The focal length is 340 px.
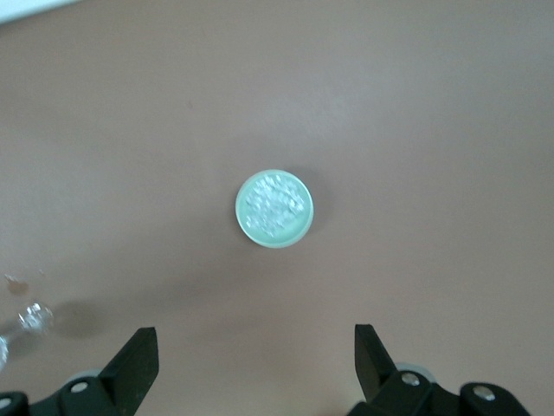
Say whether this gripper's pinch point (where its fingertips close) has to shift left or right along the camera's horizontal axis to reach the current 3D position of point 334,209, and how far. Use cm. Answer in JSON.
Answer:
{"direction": "right", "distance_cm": 11.7}

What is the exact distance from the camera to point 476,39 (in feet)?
1.95

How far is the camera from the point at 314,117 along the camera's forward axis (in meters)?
0.61

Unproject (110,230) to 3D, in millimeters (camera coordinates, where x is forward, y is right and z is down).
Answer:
(644, -326, 40)

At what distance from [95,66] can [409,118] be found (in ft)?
1.89

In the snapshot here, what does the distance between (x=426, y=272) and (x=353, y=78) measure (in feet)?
1.30

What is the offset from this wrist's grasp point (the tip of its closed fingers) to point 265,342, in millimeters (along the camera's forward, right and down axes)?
(516, -17, 212)

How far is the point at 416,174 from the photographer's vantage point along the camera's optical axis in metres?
0.63

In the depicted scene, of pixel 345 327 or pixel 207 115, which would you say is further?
pixel 345 327

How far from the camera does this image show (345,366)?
2.262 ft

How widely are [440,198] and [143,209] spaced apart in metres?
0.57

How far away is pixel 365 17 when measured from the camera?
1.927 feet

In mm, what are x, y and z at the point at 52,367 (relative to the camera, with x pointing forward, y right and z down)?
(686, -469, 326)

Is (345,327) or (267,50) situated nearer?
(267,50)

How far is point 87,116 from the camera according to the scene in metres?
0.61

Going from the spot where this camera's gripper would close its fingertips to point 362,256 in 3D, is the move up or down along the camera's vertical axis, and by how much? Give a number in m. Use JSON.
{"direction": "down", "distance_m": 0.033}

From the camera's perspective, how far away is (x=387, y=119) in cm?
61.4

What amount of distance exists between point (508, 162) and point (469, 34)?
0.24 meters

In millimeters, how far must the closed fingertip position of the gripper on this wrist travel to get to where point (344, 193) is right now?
498

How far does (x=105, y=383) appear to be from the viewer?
0.11 meters

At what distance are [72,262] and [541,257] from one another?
92.5 cm

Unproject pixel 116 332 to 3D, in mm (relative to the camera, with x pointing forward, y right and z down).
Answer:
(675, -330, 250)

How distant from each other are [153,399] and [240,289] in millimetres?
308

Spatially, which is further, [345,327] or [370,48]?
[345,327]

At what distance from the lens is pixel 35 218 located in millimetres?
639
